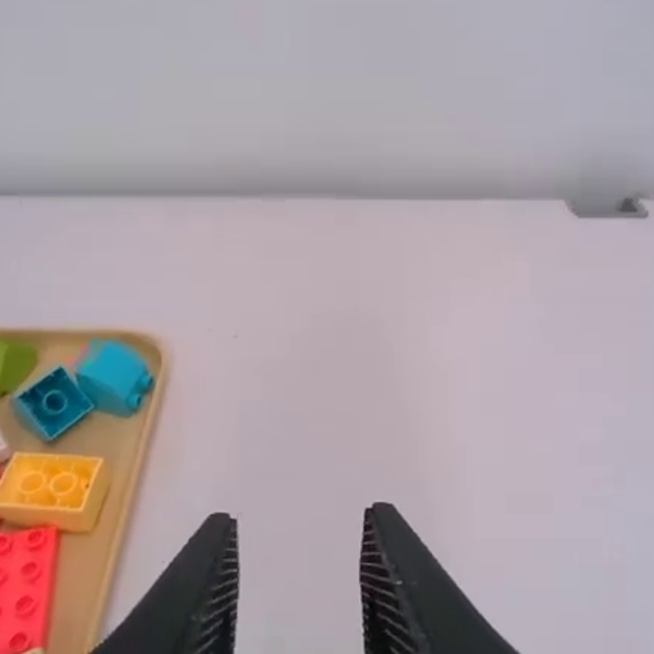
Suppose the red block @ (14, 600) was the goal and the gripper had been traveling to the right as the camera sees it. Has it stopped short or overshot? overshot
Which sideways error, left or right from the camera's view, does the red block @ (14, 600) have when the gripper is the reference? left
